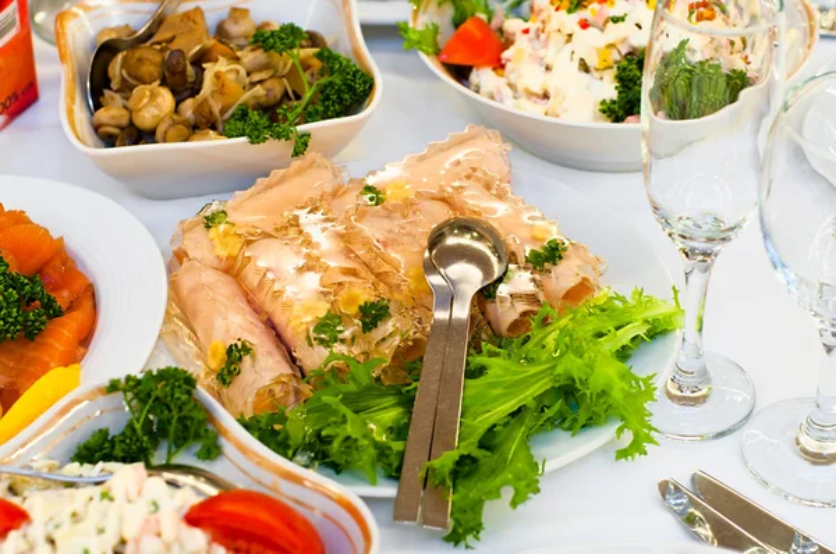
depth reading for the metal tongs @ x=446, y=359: 84 centimetres
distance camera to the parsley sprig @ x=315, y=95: 107 centimetres
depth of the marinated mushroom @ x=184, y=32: 111 centimetres
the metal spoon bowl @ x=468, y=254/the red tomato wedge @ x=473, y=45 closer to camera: the metal spoon bowl
